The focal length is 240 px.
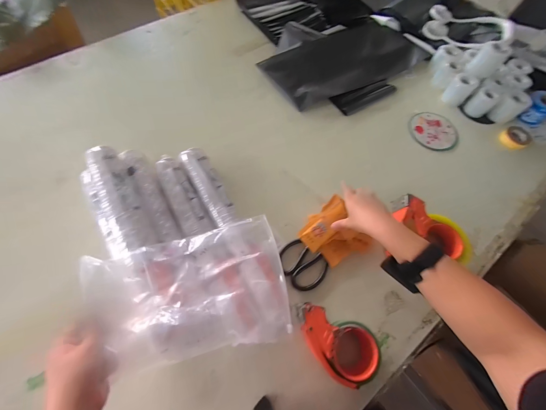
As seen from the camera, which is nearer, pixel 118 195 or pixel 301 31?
pixel 118 195

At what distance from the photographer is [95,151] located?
474 mm

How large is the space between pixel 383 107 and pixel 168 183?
64.9 centimetres

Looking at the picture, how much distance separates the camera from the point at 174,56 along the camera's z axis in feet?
2.60

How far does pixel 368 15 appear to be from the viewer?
0.86m

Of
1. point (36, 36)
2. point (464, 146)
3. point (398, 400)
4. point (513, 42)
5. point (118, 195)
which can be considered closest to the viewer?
point (118, 195)

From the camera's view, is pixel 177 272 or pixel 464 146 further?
pixel 464 146

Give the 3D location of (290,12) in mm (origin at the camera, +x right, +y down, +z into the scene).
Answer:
(61, -674, 833)

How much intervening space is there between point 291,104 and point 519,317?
63.0cm

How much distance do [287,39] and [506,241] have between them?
0.82m

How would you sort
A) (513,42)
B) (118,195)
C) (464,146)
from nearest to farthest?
(118,195) → (464,146) → (513,42)

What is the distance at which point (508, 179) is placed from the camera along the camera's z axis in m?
0.62

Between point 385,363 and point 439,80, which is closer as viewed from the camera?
point 385,363

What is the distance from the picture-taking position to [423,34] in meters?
0.83

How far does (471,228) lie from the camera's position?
572mm

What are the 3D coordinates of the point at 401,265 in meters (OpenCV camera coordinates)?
(0.209, 0.098, 0.389)

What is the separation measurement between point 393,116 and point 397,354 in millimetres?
618

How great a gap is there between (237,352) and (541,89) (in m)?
1.13

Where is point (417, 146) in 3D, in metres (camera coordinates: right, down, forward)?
(0.404, -0.164, 0.665)

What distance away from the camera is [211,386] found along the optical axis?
42.4 centimetres

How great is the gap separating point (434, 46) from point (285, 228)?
32.38 inches

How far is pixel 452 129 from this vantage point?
70.8cm

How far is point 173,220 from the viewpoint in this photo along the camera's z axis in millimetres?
498
